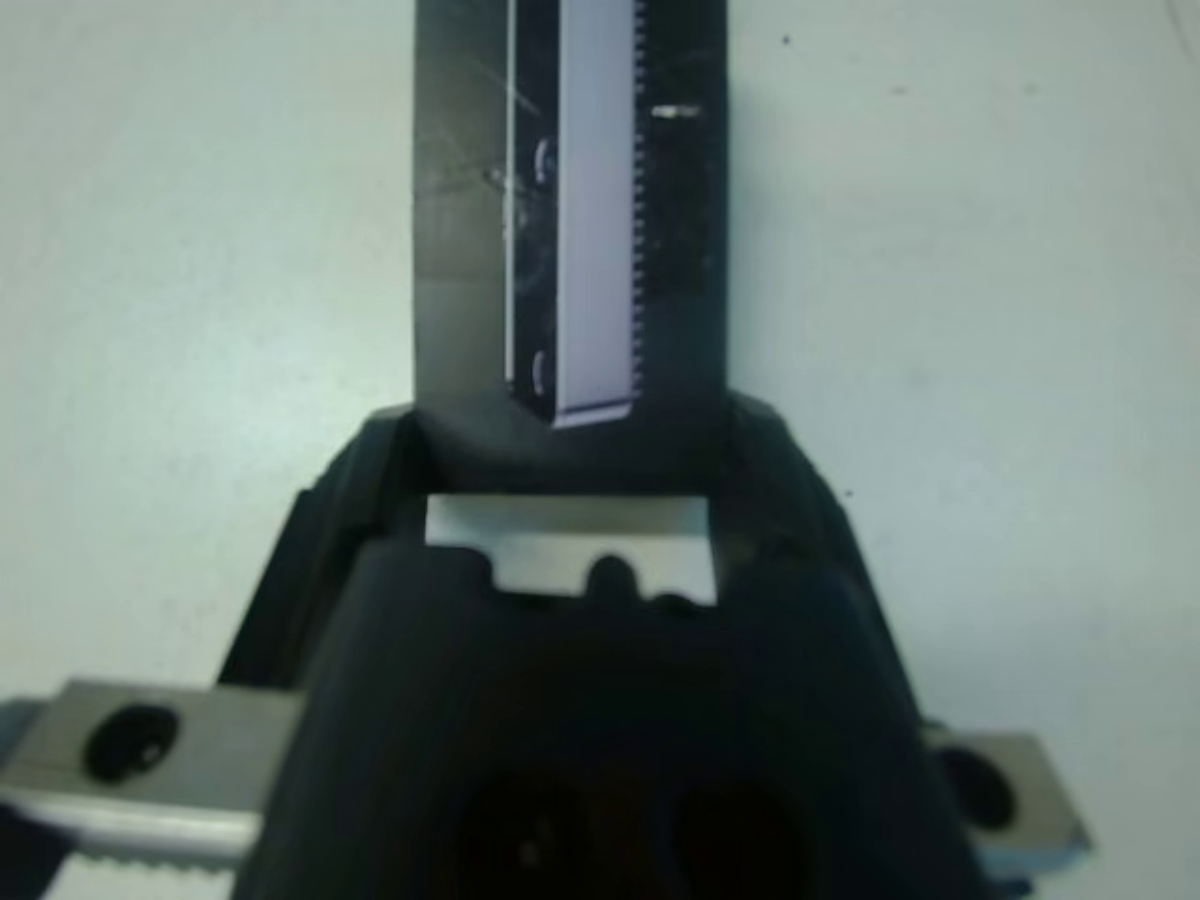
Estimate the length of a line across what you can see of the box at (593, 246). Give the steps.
Actual size ≈ 5.4 cm
Endpoints: (415, 246), (724, 246)
Apparent size = 724 − 415 = 309 px
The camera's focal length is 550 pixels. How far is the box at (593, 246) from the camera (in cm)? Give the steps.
Distance = focal length × actual size / apparent size = 550 × 5.4 / 309 = 9.6 cm
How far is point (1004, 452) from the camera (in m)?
0.122
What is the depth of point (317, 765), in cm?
4.1
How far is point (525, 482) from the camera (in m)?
0.097
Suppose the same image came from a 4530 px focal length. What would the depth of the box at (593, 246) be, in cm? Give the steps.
Distance = focal length × actual size / apparent size = 4530 × 5.4 / 309 = 79.2 cm
